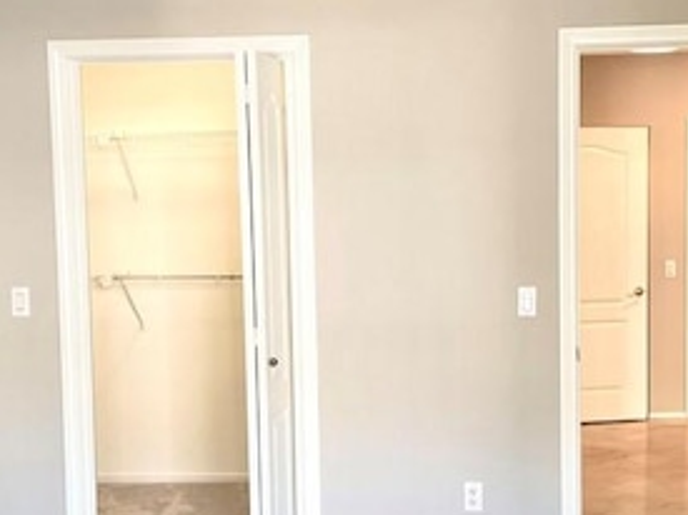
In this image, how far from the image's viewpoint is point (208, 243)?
5.87 meters

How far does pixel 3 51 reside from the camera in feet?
13.6

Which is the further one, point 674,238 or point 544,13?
point 674,238

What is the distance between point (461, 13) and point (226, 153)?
2196 millimetres

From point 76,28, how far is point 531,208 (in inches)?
74.5

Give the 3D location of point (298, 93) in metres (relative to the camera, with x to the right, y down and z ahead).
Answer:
(-0.17, -0.62, 4.03)

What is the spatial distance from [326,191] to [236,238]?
1.90 metres

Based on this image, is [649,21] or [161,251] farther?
[161,251]

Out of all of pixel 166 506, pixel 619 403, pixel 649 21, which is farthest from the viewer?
pixel 619 403

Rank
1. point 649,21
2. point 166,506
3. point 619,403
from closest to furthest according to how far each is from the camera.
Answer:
point 649,21 < point 166,506 < point 619,403

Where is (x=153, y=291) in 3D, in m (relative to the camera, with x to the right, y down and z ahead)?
(-1.08, 0.20, 5.96)

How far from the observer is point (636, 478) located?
575 centimetres

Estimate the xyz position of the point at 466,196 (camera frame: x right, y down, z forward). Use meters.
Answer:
(0.47, -0.23, 3.94)

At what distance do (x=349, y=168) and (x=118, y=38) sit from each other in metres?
1.02

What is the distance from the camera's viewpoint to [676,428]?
7185 mm

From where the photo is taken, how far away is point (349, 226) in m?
4.03

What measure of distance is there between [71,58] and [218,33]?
59 centimetres

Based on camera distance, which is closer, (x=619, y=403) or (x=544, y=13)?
(x=544, y=13)

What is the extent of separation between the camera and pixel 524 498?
3918 mm

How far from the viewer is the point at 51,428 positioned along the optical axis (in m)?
4.15

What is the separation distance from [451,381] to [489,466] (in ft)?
1.19

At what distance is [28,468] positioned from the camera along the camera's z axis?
4168mm

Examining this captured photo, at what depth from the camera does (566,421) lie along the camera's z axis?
12.7 ft
